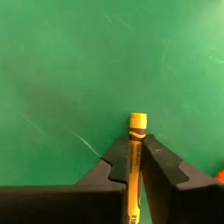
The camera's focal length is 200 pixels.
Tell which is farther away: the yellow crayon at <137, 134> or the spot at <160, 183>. the yellow crayon at <137, 134>
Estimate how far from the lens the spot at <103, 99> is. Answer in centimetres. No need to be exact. 11 cm
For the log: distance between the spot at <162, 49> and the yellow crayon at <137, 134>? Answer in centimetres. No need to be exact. 5 cm
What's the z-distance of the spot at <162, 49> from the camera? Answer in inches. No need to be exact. 4 in
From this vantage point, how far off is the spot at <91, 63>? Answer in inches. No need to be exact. 4 in
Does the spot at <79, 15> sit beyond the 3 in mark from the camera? yes
